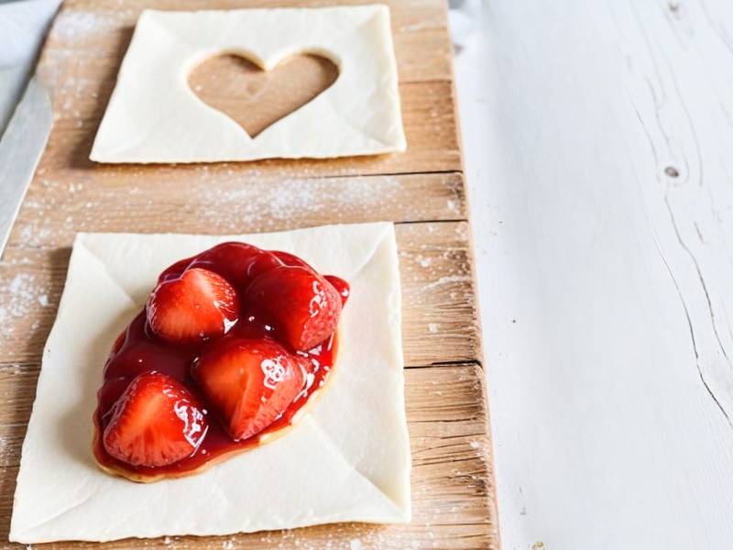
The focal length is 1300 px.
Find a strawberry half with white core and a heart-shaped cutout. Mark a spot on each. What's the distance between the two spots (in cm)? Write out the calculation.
Strawberry half with white core: pixel (248, 382), depth ≈ 32.6 cm
Heart-shaped cutout: pixel (261, 86), depth ≈ 44.1 cm
Difference in the image plane ≈ 9.1 cm
Depth difference = 44.1 − 32.6 = 11.5 cm
Straight-line distance = √(difference in the image plane² + depth difference²) = √(9.1² + 11.5²) = 14.7 cm
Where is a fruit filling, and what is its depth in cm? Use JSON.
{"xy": [216, 361], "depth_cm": 33.0}
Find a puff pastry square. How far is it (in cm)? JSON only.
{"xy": [257, 478], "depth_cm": 33.4}
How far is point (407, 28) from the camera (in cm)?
45.9
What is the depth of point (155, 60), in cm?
44.6
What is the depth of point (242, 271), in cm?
35.5
